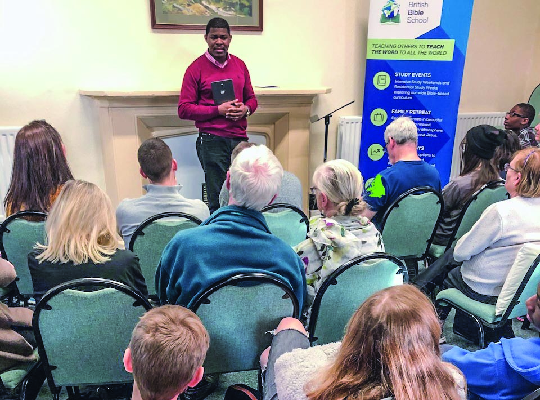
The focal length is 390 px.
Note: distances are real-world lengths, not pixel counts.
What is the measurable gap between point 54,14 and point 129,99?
843mm

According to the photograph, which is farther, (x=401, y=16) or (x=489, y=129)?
(x=401, y=16)

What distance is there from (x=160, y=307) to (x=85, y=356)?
0.46 metres

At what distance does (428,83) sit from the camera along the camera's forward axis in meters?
3.67

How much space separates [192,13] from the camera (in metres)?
3.34

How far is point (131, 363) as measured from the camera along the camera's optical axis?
99 centimetres

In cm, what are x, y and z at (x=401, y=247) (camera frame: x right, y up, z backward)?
(78, -28, -235)

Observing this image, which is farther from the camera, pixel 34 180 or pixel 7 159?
pixel 7 159

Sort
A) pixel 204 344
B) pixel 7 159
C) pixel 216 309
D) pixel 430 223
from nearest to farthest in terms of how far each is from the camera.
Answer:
pixel 204 344 < pixel 216 309 < pixel 430 223 < pixel 7 159

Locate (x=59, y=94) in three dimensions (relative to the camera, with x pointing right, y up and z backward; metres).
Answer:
(-1.74, 0.86, -3.25)

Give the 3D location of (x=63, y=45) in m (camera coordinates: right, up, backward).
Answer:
(-1.66, 1.23, -3.16)

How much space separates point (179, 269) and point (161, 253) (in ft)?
2.02

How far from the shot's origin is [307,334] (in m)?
1.27

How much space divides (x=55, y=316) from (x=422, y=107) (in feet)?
11.6

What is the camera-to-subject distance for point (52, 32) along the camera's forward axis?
3.12 meters

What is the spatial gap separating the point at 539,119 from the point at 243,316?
14.7 ft

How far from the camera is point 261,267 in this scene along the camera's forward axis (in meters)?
1.29

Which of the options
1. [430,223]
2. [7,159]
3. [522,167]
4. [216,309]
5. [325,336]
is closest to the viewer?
[216,309]

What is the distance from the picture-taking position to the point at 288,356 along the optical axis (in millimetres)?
991

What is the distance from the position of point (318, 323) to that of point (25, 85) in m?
3.08

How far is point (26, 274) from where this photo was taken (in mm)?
1906

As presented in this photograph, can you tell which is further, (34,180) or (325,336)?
(34,180)

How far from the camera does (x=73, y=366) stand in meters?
1.30
